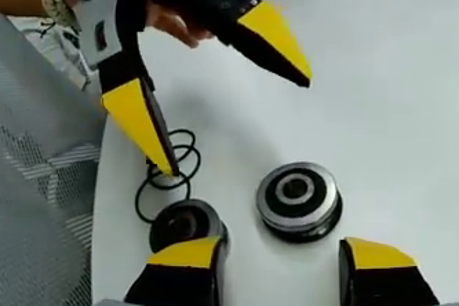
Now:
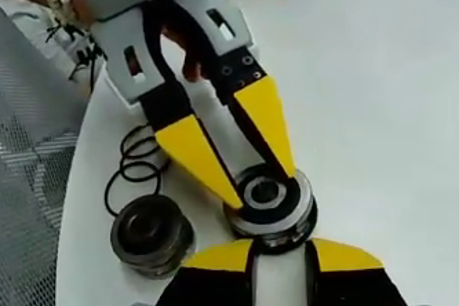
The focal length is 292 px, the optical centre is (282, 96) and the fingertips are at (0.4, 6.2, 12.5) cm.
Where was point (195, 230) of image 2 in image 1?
[228, 230]
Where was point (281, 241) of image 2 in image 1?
[314, 233]
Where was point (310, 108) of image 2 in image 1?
[329, 110]
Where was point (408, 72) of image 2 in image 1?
[417, 72]
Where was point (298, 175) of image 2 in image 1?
[323, 173]
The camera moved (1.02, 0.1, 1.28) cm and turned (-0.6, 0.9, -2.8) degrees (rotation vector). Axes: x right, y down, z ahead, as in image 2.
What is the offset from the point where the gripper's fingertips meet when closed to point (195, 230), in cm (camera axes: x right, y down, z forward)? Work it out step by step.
Match in image 1: (228, 230)
Lens distortion: too large to triangulate
Depth by eye ≈ 13.7 cm
Right of the camera ≈ -4.6 cm
Down from the camera ≈ 7.0 cm
Offset = (right, down, depth) - fingertips = (-4.6, 7.0, 13.7) - (0.4, 6.2, 12.5) = (-5.0, 0.8, 1.2) cm
Between the fingers? maybe
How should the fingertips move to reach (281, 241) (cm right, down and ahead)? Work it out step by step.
Match in image 1: (314, 233)
Lens distortion: too large to triangulate
Depth by eye ≈ 11.7 cm
Right of the camera ≈ 0.0 cm
Down from the camera ≈ 6.3 cm
Offset = (right, down, depth) - fingertips = (0.0, 6.3, 11.7) - (0.4, 6.2, 12.5) = (-0.4, 0.1, -0.8) cm
Between the fingers? yes
